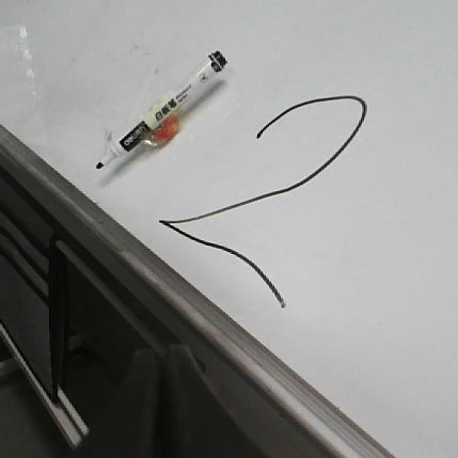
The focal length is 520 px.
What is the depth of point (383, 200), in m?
0.31
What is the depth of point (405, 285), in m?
0.29
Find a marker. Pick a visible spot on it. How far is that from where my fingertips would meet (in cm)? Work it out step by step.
Where the fingertips would meet: at (169, 387), depth: about 11.7 cm
Marker: at (199, 80), depth: about 41.8 cm
Ahead = object depth - fingertip depth = 41.8 - 11.7 = 30.1 cm
Right of the fingertips: about 2.5 cm
Down from the fingertips: about -16.3 cm
Total distance = sqrt(ahead^2 + right^2 + down^2) = sqrt(30.1^2 + 2.5^2 + (-16.3)^2) = 34.3 cm
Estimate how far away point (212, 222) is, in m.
0.38
